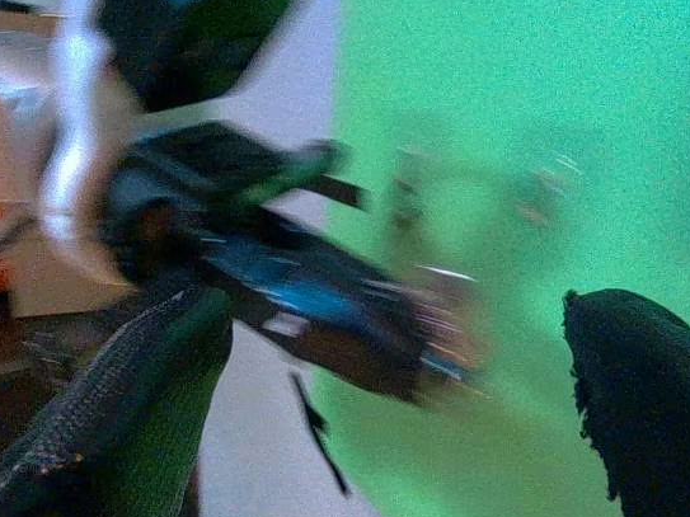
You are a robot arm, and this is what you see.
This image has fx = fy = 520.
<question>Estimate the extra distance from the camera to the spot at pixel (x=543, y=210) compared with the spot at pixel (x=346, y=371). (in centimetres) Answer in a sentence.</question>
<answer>The depth of the spot at pixel (x=543, y=210) exceeds that of the spot at pixel (x=346, y=371) by 12.6 cm.</answer>
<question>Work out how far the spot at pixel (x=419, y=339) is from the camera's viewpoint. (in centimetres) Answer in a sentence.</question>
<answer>The scene depth at the spot at pixel (x=419, y=339) is 12.4 cm.</answer>
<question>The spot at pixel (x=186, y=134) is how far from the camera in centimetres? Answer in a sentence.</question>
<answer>The camera is separated from the spot at pixel (x=186, y=134) by 15.4 cm.</answer>
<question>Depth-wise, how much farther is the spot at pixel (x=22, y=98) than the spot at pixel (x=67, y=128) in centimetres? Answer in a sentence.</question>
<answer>From the viewpoint, the spot at pixel (x=22, y=98) is farther than the spot at pixel (x=67, y=128) by approximately 2.4 cm.</answer>
